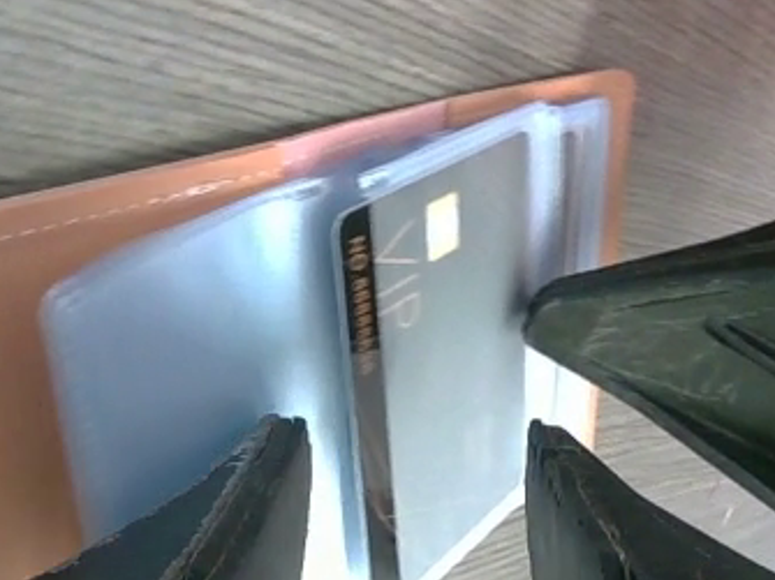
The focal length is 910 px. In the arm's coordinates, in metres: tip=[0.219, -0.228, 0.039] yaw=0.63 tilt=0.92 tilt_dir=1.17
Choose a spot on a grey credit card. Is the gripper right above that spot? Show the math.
Grey credit card: pixel (436, 255)
Where the gripper would land: (357, 414)
Offset right in the picture: about 0.021 m
Offset up in the picture: about 0.023 m
Picture right, in the arm's axes = (cos(yaw), sin(yaw)) = (cos(0.63), sin(0.63)) = (0.808, 0.589)
Picture up, in the arm's axes = (-sin(yaw), cos(yaw)) = (-0.589, 0.808)
Move = offset right * picture right + offset up * picture up = 0.021 * (0.808, 0.589) + 0.023 * (-0.589, 0.808) = (0.003, 0.031) m
New position = tip + move = (0.219, -0.228) + (0.003, 0.031) = (0.222, -0.197) m
Length of the move = sqrt(0.003^2 + 0.031^2) = 0.031 m
Lined up (within 0.02 m)? 0.031 >= 0.02, so no
